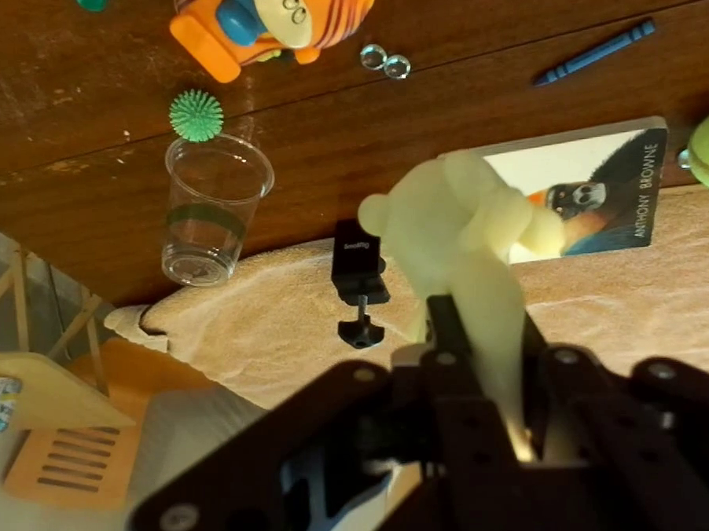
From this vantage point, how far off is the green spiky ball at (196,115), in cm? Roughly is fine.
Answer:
43cm
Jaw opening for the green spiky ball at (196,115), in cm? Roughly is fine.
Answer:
4cm
